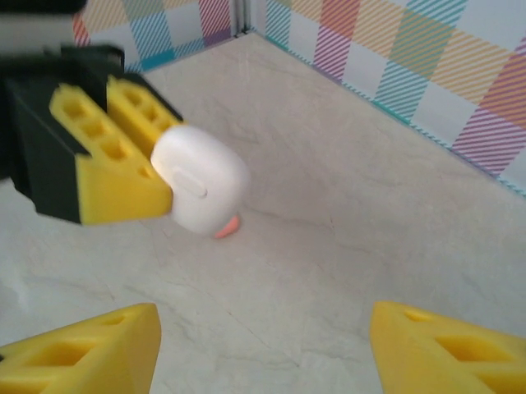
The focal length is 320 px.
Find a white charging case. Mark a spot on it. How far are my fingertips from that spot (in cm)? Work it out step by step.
Where the fingertips would meet: pixel (264, 319), depth ≈ 9.3 cm
White charging case: pixel (207, 176), depth ≈ 13.0 cm
Ahead = object depth - fingertip depth = 13.0 - 9.3 = 3.7 cm
Right of the fingertips ≈ -2.2 cm
Down from the fingertips ≈ -4.4 cm
Straight-line distance = sqrt(ahead^2 + right^2 + down^2) = sqrt(3.7^2 + (-2.2)^2 + (-4.4)^2) = 6.2 cm
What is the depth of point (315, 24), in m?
0.68
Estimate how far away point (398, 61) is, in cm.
57.2
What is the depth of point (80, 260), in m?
0.43
